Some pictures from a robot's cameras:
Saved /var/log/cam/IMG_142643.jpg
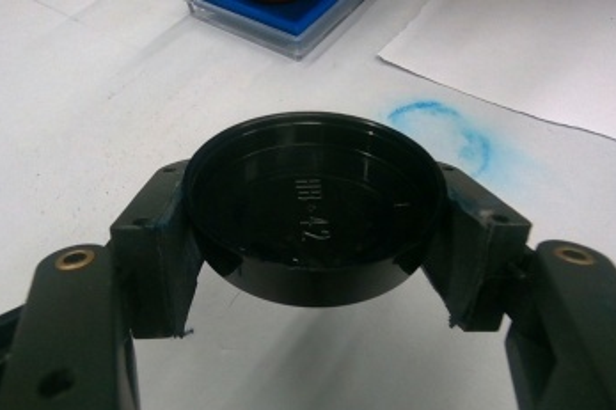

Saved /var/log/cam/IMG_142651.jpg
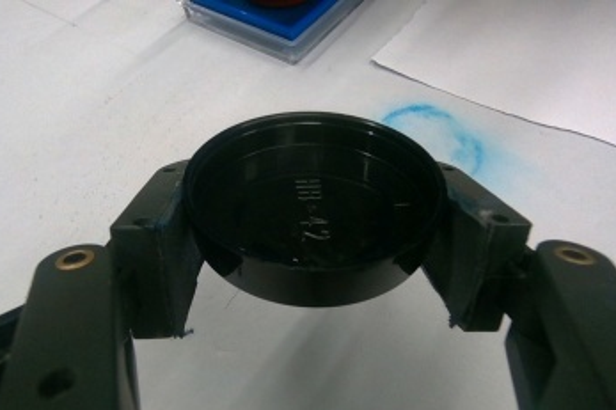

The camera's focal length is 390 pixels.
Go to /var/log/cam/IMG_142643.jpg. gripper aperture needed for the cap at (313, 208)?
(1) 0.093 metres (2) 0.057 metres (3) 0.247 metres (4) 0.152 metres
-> 2
